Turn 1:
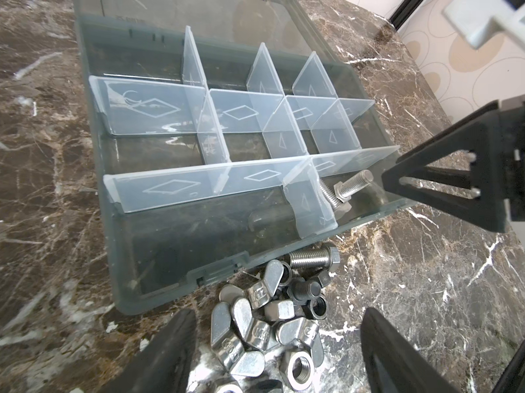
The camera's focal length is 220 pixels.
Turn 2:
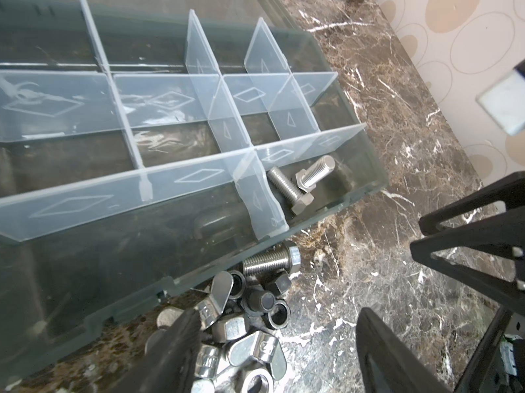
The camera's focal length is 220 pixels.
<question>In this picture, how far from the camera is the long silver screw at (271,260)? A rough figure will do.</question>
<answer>Approximately 19 cm.</answer>
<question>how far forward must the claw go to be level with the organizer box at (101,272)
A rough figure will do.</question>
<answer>Approximately 5 cm.</answer>
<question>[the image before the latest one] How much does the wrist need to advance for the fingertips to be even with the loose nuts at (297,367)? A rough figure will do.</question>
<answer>Approximately 4 cm.</answer>
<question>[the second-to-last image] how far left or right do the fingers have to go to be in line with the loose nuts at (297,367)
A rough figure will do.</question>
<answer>Right by 2 cm.</answer>
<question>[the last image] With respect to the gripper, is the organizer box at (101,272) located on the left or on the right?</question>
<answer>Left.</answer>
